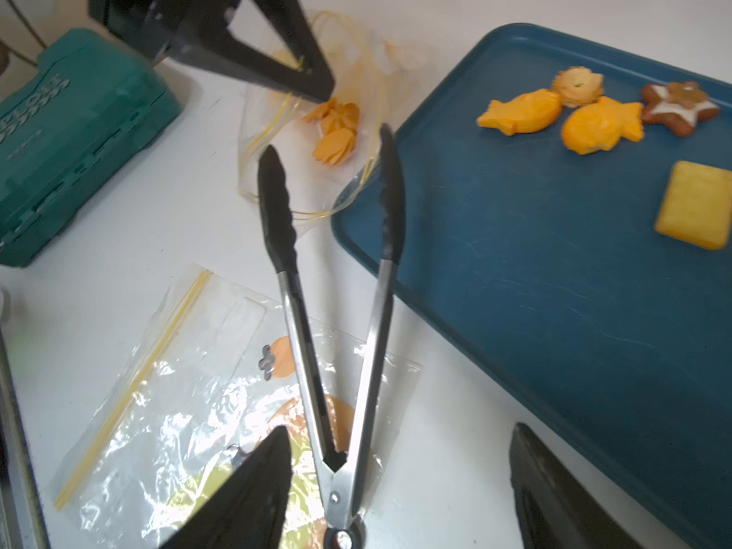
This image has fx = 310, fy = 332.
The green case @ (45, 142) lies to the gripper's left.
For the fingertips to be even with the green case @ (45, 142), the arm must advance 26.6 cm.
To point right at the green case @ (45, 142), the image-frame shift for the gripper is up.
